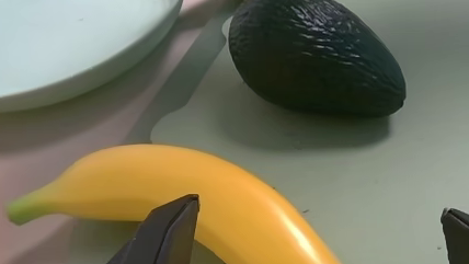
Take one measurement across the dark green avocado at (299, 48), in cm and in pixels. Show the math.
True span: about 8.6 cm
Edge pixels: (228, 42), (393, 58)
Apparent span = sqrt((393 - 228)^2 + (58 - 42)^2) = 166 px
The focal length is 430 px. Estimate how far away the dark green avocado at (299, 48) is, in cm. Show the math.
Depth = focal length * true span / apparent span = 430 * 8.6 / 166 = 22.3 cm
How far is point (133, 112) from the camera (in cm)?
25.8
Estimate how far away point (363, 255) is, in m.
0.187
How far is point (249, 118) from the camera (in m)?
0.244
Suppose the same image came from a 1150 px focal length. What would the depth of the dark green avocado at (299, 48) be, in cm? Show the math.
Depth = focal length * true span / apparent span = 1150 * 8.6 / 166 = 59.6 cm
